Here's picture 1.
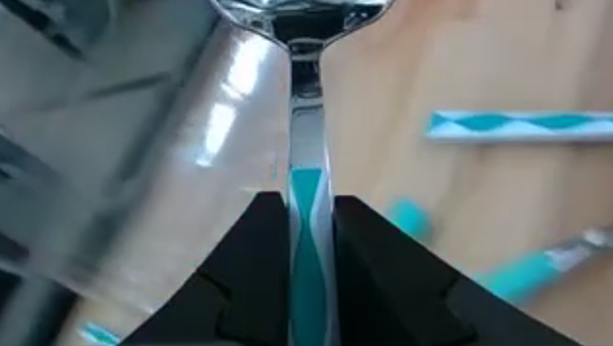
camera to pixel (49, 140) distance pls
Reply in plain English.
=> Looking through the camera, pixel (49, 140) is about 3256mm away.
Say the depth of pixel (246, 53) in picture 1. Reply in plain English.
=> Measured from the camera, pixel (246, 53) in picture 1 is 487mm away.
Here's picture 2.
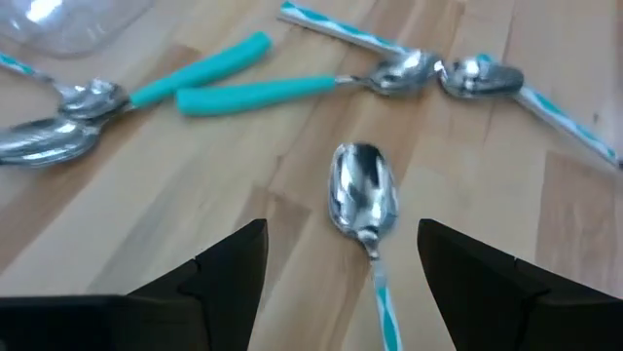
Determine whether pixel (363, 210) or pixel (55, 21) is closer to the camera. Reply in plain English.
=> Between pixel (363, 210) and pixel (55, 21), the one more in the foreground is pixel (363, 210).
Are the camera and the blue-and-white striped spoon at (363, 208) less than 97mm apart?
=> No.
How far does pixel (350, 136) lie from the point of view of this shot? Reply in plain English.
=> Pixel (350, 136) has a depth from the camera of 218mm.
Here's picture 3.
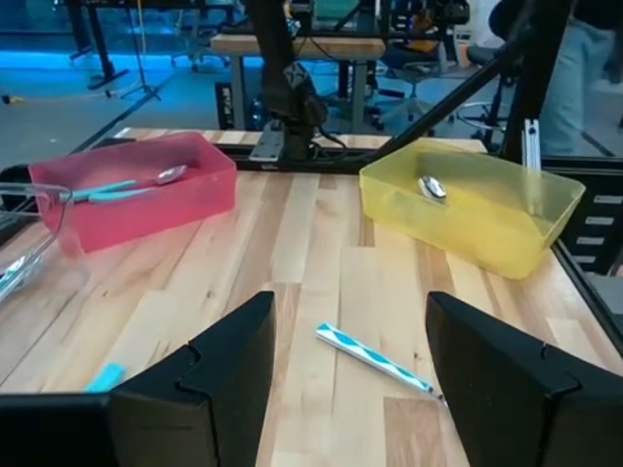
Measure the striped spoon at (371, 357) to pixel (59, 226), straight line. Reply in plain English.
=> The distance separating the striped spoon at (371, 357) and pixel (59, 226) is roughly 386mm.
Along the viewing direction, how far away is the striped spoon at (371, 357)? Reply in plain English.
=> The camera sees the striped spoon at (371, 357) at a depth of 387mm.
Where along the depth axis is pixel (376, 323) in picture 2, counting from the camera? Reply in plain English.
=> Relative to the camera, pixel (376, 323) in picture 2 sits at a depth of 162mm.
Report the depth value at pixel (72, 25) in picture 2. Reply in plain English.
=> The photo places pixel (72, 25) in picture 2 at a depth of 254mm.
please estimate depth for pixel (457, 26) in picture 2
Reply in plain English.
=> The distance between the camera and pixel (457, 26) in picture 2 comes out to 284mm.
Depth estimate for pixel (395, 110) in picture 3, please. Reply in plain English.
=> The range from the camera to pixel (395, 110) in picture 3 is 3240mm.
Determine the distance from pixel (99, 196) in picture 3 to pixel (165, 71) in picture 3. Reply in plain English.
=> A string stretched from pixel (99, 196) in picture 3 to pixel (165, 71) in picture 3 would measure 4205mm.
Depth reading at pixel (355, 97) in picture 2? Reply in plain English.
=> The depth of pixel (355, 97) in picture 2 is 235mm.
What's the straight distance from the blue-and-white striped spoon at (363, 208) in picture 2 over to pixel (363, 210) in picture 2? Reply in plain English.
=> The straight-line distance between the blue-and-white striped spoon at (363, 208) in picture 2 and pixel (363, 210) in picture 2 is 1mm.
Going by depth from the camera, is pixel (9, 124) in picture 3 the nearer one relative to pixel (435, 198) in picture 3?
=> No.
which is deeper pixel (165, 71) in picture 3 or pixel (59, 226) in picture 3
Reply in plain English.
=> Of pixel (165, 71) in picture 3 and pixel (59, 226) in picture 3, the one with the larger depth is pixel (165, 71) in picture 3.
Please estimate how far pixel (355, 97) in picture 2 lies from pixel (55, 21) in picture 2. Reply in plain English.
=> A straight line from pixel (355, 97) in picture 2 to pixel (55, 21) in picture 2 would be 251mm long.
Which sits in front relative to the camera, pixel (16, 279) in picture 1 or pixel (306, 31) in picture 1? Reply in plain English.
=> Looking at pixel (16, 279) in picture 1 and pixel (306, 31) in picture 1, the camera sits closer to pixel (306, 31) in picture 1.
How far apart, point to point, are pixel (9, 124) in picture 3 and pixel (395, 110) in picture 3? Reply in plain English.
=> In the real scene, pixel (9, 124) in picture 3 and pixel (395, 110) in picture 3 are separated by 2987mm, point to point.
